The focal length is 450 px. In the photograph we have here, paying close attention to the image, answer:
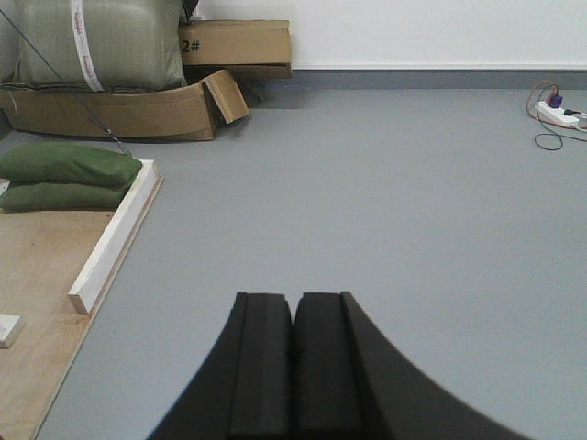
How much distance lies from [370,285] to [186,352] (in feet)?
1.775

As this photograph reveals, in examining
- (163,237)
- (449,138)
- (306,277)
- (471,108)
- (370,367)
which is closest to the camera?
(370,367)

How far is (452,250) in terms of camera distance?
1445 mm

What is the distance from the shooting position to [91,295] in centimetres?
125.4

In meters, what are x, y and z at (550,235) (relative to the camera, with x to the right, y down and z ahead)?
(0.838, 0.095, 1.497)

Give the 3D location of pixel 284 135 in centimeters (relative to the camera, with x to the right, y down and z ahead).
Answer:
(-3.8, -32.0, 205.6)

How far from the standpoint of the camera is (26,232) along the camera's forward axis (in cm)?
152.5

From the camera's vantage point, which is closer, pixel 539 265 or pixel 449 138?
pixel 539 265

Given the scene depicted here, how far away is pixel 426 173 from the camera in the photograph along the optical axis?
70.41 inches

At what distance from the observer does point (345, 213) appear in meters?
1.600

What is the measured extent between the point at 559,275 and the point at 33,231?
5.445 ft

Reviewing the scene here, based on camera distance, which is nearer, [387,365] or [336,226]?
[387,365]

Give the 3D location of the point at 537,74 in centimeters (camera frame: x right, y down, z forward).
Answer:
(124.1, -67.0, 234.1)

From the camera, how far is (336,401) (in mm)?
97

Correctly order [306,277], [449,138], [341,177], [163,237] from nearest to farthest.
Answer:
[306,277]
[163,237]
[341,177]
[449,138]

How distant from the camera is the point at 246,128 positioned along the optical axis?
2.120 m

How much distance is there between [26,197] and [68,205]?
0.467ft

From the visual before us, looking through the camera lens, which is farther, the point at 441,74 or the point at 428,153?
the point at 441,74

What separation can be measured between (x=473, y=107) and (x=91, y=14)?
1.735 m

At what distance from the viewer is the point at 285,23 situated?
214.0 centimetres

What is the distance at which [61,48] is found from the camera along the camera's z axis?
1.760 meters

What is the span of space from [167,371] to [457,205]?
3.616 feet

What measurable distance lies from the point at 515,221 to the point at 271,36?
4.159 feet
